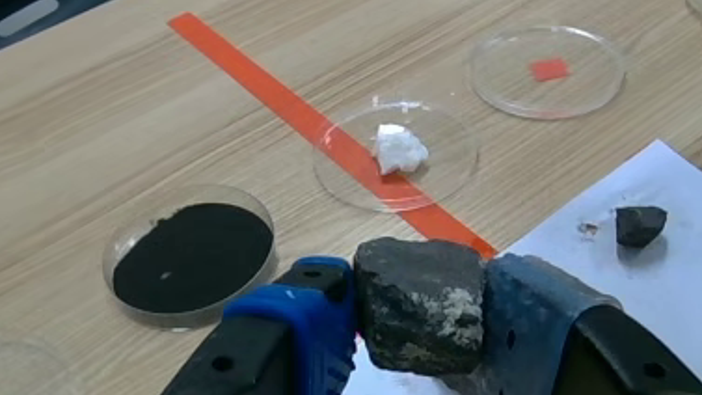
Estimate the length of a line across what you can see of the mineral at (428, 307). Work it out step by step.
Actual size ≈ 2.4 cm
Edge pixels: (356, 305), (483, 309)
Apparent size = √((483 − 356)² + (309 − 305)²) = 127 px
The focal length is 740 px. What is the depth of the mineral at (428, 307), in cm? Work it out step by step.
Depth = focal length × actual size / apparent size = 740 × 2.4 / 127 = 14.0 cm
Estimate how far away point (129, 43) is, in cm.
50.5
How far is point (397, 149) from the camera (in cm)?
38.6
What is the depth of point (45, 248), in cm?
38.5
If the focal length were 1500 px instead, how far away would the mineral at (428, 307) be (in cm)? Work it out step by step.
Depth = focal length × actual size / apparent size = 1500 × 2.4 / 127 = 28.3 cm
